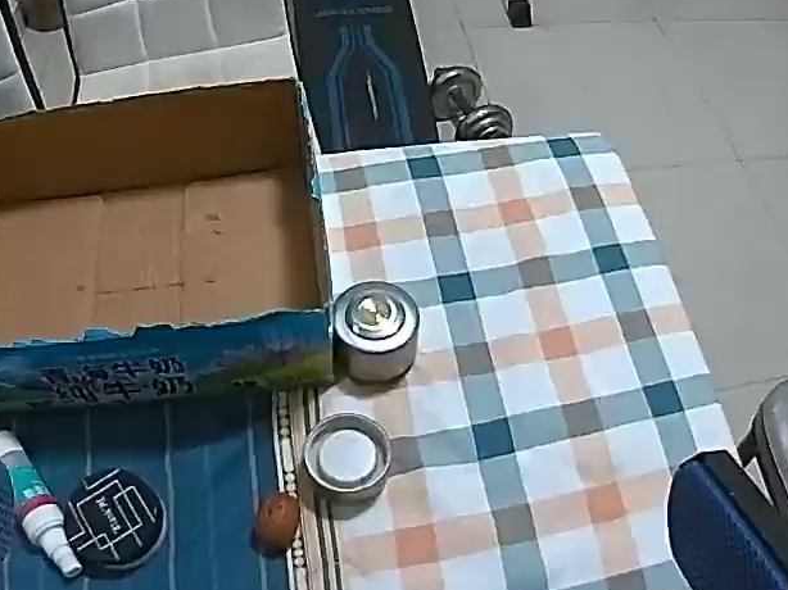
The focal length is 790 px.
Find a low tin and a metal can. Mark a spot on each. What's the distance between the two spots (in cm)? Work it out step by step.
Low tin: pixel (348, 455), depth ~ 57.4 cm
Metal can: pixel (374, 334), depth ~ 60.9 cm
Difference across the image ~ 9.0 cm
Depth difference = 60.9 - 57.4 = 3.5 cm
Distance = sqrt(difference across the image**2 + depth difference**2) = sqrt(9.0**2 + 3.5**2) = 9.7 cm
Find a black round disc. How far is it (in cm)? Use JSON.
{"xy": [117, 522], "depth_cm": 53.6}
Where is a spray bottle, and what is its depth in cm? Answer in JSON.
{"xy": [40, 503], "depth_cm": 54.6}
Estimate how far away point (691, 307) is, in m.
1.508
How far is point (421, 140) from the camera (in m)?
1.704
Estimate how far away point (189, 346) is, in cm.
55.7
